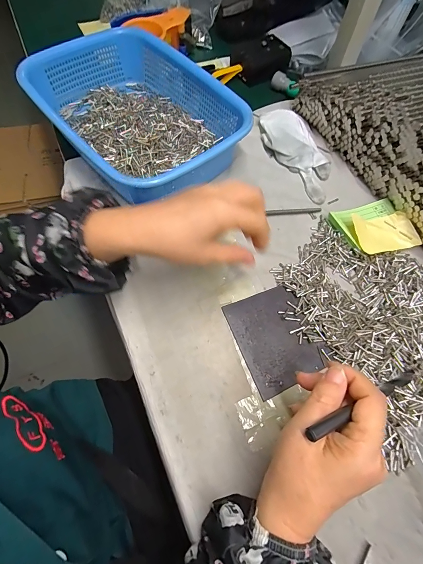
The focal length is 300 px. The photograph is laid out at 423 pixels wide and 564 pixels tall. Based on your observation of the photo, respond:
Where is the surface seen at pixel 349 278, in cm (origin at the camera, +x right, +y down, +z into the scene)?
(16.8, -0.5, 36.4)

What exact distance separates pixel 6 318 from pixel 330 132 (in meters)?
0.492

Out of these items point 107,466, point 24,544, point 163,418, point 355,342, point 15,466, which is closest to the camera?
point 24,544

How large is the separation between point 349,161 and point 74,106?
16.84 inches

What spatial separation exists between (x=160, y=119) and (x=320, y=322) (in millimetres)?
353

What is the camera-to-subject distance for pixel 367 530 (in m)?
0.254

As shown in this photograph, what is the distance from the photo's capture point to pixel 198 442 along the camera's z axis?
276 mm

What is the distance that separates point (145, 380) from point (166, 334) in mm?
51

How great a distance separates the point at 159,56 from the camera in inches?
17.39

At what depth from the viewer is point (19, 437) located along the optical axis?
0.209m

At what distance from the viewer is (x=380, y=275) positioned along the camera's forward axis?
0.357m

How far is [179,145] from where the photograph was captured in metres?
0.418

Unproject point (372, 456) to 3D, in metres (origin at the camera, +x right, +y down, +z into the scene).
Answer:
(0.099, 0.108, 0.184)

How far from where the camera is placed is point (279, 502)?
7.80 inches

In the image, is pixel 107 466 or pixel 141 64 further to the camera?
pixel 141 64

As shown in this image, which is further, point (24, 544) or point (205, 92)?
point (205, 92)

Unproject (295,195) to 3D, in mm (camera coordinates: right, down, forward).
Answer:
(118, -121, 419)

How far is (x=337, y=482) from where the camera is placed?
0.186 metres

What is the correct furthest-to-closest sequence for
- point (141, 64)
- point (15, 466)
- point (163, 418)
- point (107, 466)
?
1. point (141, 64)
2. point (107, 466)
3. point (163, 418)
4. point (15, 466)

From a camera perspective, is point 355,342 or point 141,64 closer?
point 355,342

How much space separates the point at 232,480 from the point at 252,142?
0.437 metres

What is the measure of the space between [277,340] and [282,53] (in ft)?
1.612

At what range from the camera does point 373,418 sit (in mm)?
194
